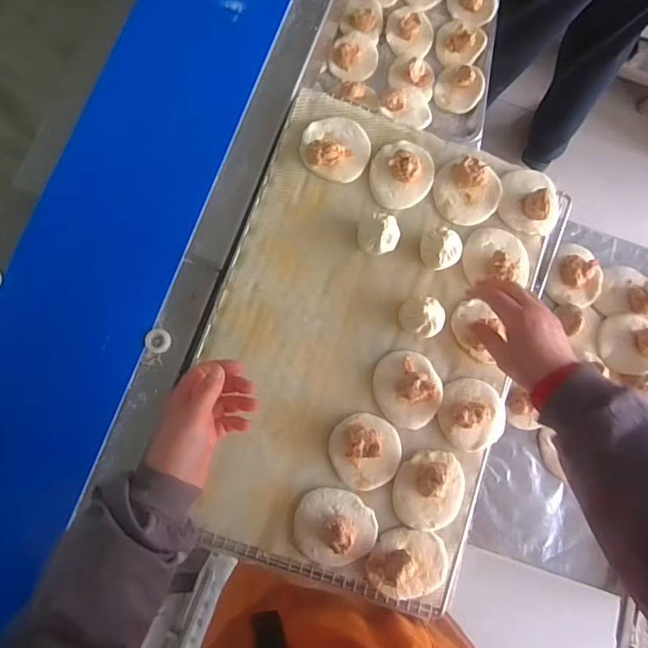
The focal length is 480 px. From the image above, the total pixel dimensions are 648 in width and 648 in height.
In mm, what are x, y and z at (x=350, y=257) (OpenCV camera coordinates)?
(36, -91, 651)

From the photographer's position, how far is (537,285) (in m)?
0.681

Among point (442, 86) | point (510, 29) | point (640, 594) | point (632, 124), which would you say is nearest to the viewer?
point (640, 594)

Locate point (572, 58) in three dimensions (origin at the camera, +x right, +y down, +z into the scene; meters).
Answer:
(0.633, -0.677, 1.217)

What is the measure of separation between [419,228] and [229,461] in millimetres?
395

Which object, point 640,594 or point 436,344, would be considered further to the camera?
point 436,344

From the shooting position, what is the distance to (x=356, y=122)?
2.190ft

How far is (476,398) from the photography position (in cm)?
62.2

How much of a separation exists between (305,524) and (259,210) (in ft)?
1.343

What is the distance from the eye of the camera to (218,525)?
58.8 centimetres

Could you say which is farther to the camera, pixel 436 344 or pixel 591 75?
pixel 591 75

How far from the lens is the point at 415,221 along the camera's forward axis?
2.138 ft

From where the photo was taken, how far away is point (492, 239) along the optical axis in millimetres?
657

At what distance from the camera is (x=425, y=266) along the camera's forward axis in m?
0.648

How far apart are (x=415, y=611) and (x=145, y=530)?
38.4cm

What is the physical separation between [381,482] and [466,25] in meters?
0.835

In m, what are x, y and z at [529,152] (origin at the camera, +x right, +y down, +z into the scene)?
(0.634, -0.532, 1.476)

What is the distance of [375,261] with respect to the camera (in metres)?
0.652

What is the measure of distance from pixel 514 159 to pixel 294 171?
1.284 meters

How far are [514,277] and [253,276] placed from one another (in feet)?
1.142

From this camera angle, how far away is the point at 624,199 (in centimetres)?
174.9

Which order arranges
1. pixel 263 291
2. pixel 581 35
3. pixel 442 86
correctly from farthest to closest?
pixel 581 35, pixel 442 86, pixel 263 291

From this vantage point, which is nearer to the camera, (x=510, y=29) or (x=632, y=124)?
(x=510, y=29)
